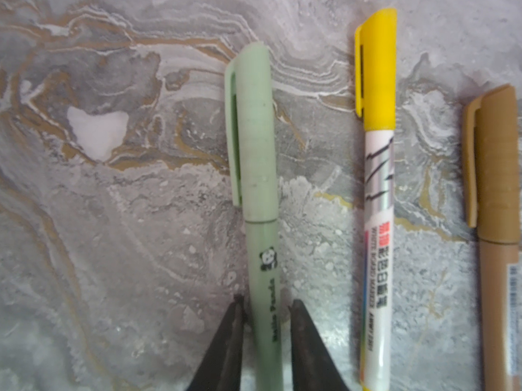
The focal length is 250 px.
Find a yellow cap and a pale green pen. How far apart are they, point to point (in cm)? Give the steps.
Yellow cap: at (374, 37), depth ~ 9.3 cm
Pale green pen: at (248, 80), depth ~ 8.4 cm
Gap in the image plane ~ 4.9 cm
Depth gap = 9.3 - 8.4 = 0.9 cm
Total distance = sqrt(gap in the image plane**2 + depth gap**2) = sqrt(4.9**2 + 0.9**2) = 5.0 cm
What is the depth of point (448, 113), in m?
0.106
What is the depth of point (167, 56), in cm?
9.4
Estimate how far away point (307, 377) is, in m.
0.061
